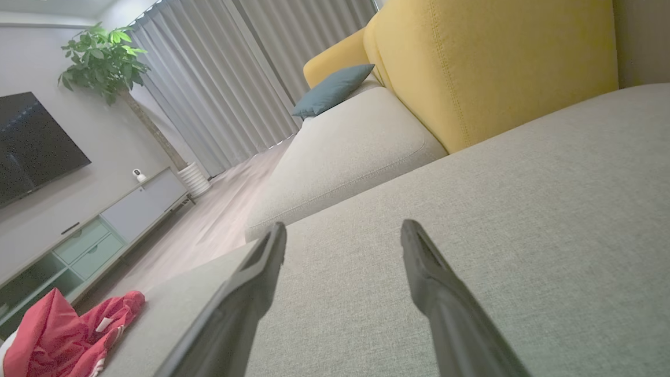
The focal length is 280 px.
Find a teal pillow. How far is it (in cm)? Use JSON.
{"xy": [327, 95], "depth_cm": 167.0}
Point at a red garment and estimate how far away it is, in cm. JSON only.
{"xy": [50, 357], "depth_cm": 40.8}
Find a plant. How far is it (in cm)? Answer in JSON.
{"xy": [106, 70], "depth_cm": 282.9}
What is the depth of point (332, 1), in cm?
320.2
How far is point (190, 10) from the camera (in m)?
3.27
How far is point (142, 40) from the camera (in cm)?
344.6
